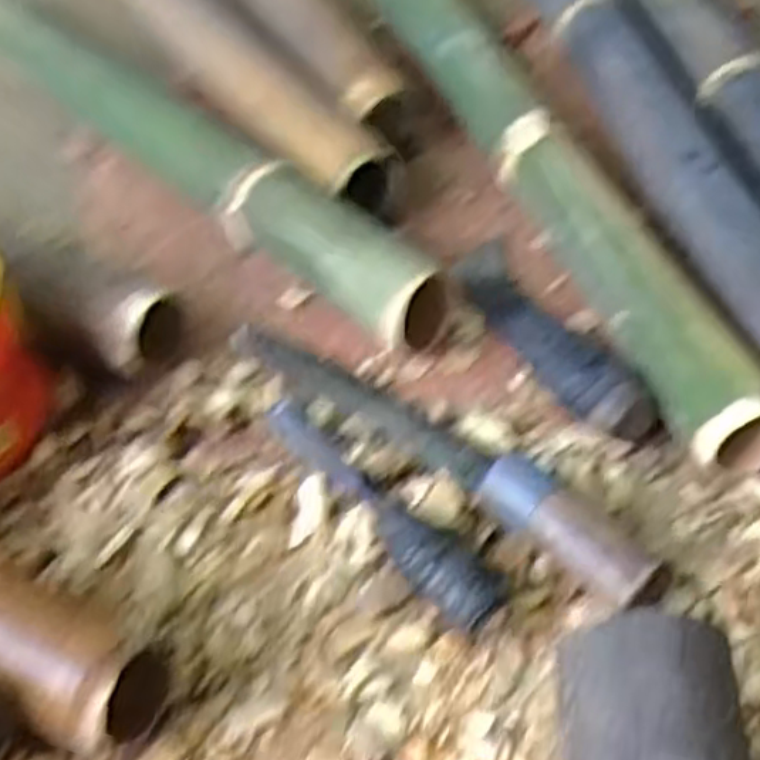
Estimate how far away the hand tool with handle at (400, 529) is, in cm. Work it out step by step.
Edges: (275, 402), (492, 619)
True span ≈ 17.1 cm
Span in pixels = √((492 - 275)² + (619 - 402)²) = 307 px
Focal length ≈ 970 px
Depth = focal length · true span / span in pixels = 970 · 17.1 / 307 = 54.0 cm
